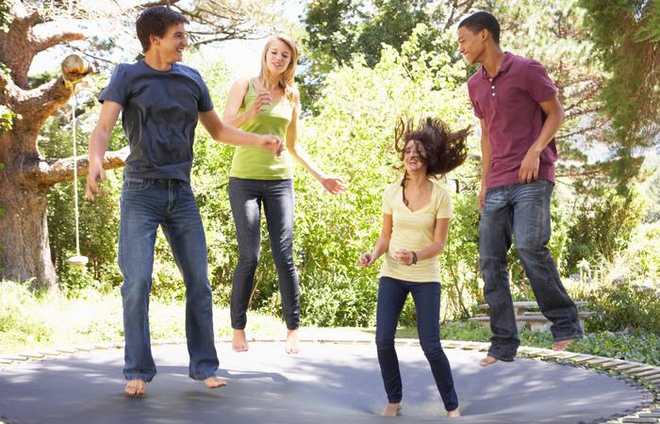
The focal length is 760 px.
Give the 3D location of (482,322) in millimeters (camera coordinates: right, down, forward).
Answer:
(1760, 1280, 8828)

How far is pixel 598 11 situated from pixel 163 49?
4952 mm

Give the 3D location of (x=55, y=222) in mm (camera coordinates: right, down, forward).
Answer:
(-3963, 156, 11016)

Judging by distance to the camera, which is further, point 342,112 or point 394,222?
point 342,112

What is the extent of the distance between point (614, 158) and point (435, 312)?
5.83m

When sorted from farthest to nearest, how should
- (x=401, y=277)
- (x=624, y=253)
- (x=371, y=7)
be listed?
(x=371, y=7) → (x=624, y=253) → (x=401, y=277)

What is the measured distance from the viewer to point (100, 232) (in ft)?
35.7

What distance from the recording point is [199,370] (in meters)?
3.04

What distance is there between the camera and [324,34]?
16.2 m

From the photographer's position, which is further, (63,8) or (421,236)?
(63,8)

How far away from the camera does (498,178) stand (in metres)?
2.97

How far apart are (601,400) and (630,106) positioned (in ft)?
14.6

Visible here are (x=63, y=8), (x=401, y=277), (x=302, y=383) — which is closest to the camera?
(x=401, y=277)

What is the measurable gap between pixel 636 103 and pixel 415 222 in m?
4.77

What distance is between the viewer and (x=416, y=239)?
289 cm

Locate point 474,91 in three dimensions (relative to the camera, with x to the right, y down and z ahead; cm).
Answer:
(59, -49, 312)

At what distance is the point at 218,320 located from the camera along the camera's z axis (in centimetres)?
756

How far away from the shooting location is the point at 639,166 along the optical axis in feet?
23.9

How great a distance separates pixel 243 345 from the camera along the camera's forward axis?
3.79m

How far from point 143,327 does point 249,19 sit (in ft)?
33.5

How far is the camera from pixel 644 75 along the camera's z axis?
22.2 ft

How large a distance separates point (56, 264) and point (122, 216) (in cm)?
879

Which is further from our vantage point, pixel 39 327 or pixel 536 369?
pixel 39 327
